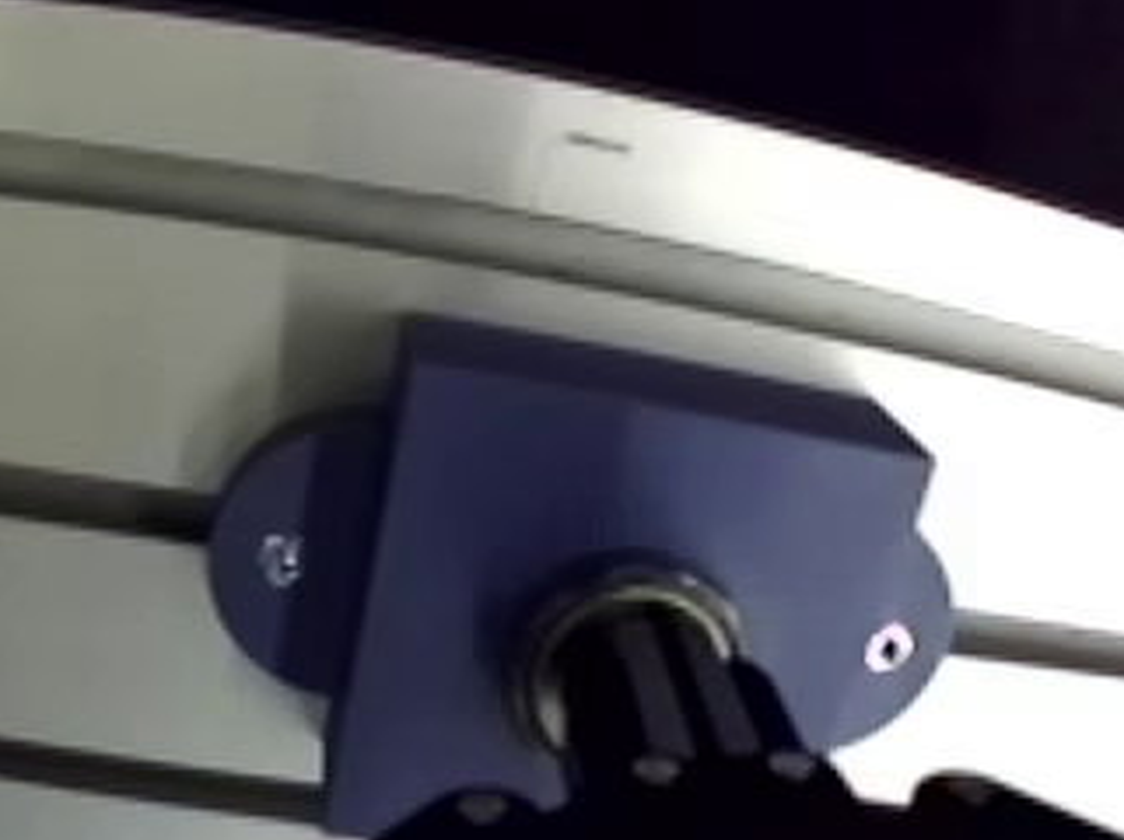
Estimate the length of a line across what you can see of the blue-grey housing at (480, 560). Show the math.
True size: about 10.5 cm
Endpoints: (217, 611), (929, 475)
Size in the image = sqrt((929 - 217)^2 + (611 - 475)^2) = 725 px
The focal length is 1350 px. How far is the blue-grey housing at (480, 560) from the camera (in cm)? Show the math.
Distance = focal length * true size / size in the image = 1350 * 10.5 / 725 = 19.6 cm
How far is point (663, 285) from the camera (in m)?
0.196
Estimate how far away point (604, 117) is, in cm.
18.0
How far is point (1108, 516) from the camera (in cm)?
21.2
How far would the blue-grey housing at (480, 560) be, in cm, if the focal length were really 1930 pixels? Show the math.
Distance = focal length * true size / size in the image = 1930 * 10.5 / 725 = 28.0 cm
